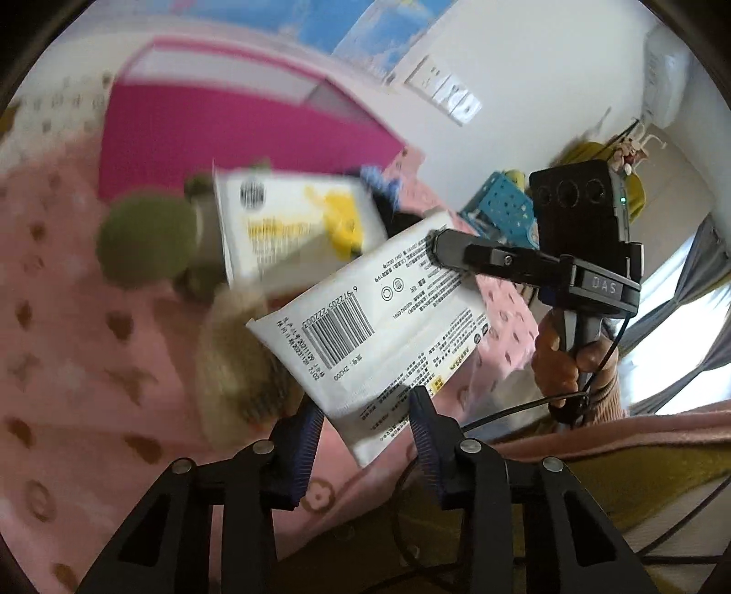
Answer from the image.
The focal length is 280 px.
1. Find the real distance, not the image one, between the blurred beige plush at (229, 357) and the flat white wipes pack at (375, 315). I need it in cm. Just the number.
6.3
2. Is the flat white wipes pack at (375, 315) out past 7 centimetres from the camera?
yep
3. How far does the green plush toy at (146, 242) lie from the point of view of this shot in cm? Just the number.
9.9
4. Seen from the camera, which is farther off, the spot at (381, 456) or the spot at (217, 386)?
spot at (381, 456)
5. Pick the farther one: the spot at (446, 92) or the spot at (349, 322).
spot at (446, 92)
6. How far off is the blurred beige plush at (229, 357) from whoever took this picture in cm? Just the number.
10.6
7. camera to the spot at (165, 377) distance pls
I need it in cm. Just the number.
11.0
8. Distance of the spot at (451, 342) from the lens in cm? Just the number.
13.8
